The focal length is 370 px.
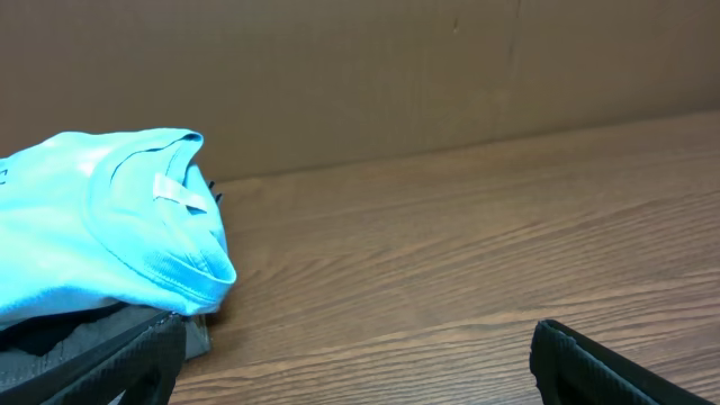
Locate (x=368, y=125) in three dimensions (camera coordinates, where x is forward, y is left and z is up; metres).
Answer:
(0.598, -0.011, 0.127)

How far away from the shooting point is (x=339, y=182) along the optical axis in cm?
56.6

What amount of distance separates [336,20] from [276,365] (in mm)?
437

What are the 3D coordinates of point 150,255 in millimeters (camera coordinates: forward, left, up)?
(259, 150, -37)

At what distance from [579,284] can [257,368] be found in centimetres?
29.5

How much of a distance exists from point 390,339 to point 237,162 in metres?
0.411

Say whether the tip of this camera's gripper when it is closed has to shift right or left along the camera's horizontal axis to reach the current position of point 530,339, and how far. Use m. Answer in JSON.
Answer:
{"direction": "right", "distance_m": 0.136}

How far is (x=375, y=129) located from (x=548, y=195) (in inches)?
10.98

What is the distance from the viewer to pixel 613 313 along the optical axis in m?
0.304

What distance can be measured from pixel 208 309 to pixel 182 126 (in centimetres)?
36.8

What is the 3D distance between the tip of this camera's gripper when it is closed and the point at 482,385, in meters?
0.210

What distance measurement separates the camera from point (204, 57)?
499mm

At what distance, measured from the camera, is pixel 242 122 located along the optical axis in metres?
0.558

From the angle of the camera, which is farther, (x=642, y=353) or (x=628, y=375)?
(x=642, y=353)

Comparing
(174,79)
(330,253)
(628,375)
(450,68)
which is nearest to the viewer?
(628,375)

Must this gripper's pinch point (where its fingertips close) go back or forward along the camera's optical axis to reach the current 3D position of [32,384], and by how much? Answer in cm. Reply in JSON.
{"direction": "back", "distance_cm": 3.6}

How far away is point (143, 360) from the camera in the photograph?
0.078 meters

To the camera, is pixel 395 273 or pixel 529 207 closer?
pixel 395 273

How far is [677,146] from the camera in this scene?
57.5cm

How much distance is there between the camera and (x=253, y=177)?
2.008ft

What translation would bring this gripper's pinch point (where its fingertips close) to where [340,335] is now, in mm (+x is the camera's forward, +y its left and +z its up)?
(214, 17, -78)

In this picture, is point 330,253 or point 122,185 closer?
point 122,185

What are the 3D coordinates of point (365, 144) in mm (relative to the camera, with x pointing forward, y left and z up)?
(616, -6, 99)

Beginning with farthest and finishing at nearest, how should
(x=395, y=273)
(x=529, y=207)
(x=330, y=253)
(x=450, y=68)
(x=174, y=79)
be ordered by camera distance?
(x=450, y=68) → (x=174, y=79) → (x=529, y=207) → (x=330, y=253) → (x=395, y=273)

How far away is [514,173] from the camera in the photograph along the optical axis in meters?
0.542

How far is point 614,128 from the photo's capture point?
2.174 feet

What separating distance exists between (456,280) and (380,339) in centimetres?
10.0
